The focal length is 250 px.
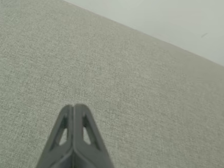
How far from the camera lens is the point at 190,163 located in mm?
245

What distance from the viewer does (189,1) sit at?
2.068ft

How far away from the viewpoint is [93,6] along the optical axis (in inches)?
24.95

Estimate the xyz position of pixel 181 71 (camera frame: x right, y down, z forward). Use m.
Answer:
(0.099, -0.017, 0.386)

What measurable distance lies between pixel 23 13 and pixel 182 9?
423 millimetres

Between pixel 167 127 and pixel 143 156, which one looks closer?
pixel 143 156

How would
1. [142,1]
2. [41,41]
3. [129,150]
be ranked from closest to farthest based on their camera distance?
[129,150], [41,41], [142,1]

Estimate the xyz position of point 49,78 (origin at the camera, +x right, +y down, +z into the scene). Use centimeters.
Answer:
(-6.3, -0.6, 24.9)

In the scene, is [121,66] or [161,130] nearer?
[161,130]

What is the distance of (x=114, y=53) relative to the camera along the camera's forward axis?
34.3cm

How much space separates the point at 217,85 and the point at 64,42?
23.9 centimetres

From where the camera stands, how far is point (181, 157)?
0.805 ft

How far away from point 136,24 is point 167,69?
0.315 metres

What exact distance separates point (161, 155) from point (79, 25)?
22.6 centimetres

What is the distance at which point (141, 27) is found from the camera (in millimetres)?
661

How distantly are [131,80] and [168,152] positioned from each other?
0.327 feet

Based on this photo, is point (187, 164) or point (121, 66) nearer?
point (187, 164)

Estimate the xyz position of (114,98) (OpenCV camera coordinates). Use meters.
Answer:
(0.002, 0.016, 0.267)

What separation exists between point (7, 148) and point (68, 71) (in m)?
0.116

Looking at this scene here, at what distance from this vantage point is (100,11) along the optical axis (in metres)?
0.641

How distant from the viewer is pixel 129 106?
26.8 cm

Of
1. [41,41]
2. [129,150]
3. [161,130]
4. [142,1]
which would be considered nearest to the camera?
[129,150]

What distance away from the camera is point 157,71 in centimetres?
35.4
